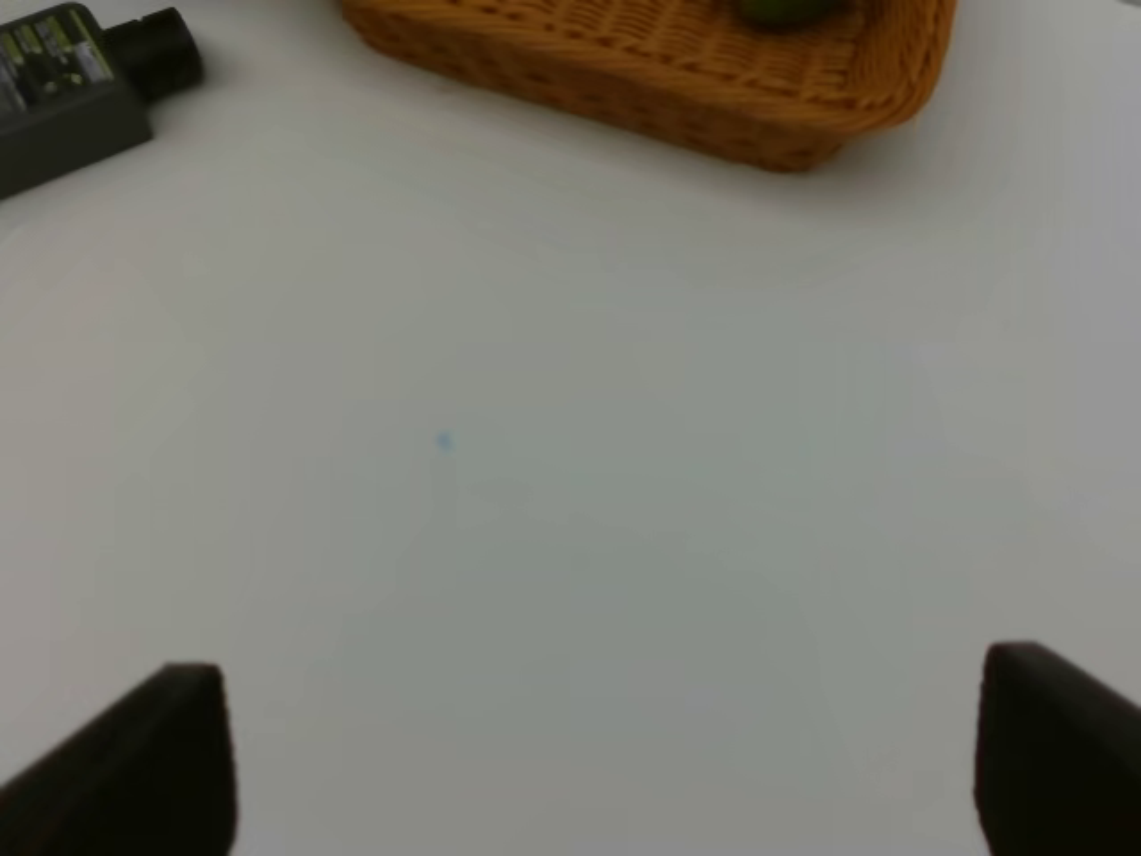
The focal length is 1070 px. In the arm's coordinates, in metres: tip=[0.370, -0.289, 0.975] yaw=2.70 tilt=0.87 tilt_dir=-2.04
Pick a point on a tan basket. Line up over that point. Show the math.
Tan basket: pixel (642, 74)
Where the gripper would land: below the picture
Error right in the picture ≈ 0.034 m
Error up in the picture ≈ 0.308 m
Picture right, in the arm's axes = (cos(yaw), sin(yaw)) = (cos(2.70), sin(2.70)) = (-0.904, 0.427)
Picture up, in the arm's axes = (-sin(yaw), cos(yaw)) = (-0.427, -0.904)
Move = error right * picture right + error up * picture up = 0.034 * (-0.904, 0.427) + 0.308 * (-0.427, -0.904) = (-0.162, -0.264) m
Target = tip + move = (0.370, -0.289) + (-0.162, -0.264) = (0.208, -0.553) m
Distance to move = sqrt((-0.162)^2 + (-0.264)^2) = 0.310 m
Lined up before the move (within 0.02 m)? 0.310 >= 0.02, so no
